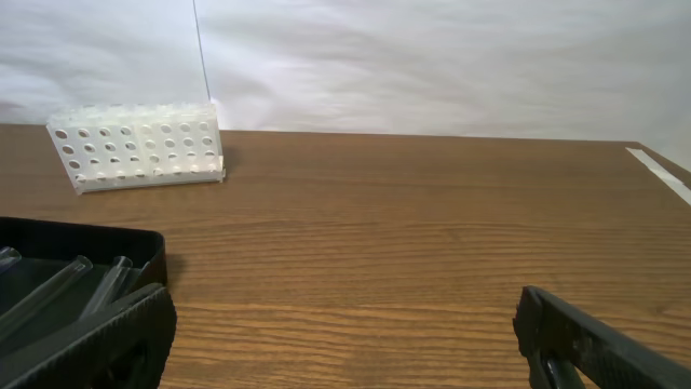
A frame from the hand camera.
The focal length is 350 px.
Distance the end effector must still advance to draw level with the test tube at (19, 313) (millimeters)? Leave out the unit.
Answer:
129
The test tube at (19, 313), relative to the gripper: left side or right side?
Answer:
left
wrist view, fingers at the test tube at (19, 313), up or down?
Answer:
down
